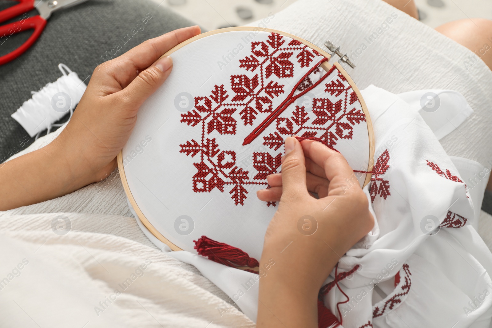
Prompt: I need the width of the wooden embroidery hoop ring.
Response: 183 mm

Prompt: Estimate the actual length of the metal tension screw on hoop.
Response: 30 mm

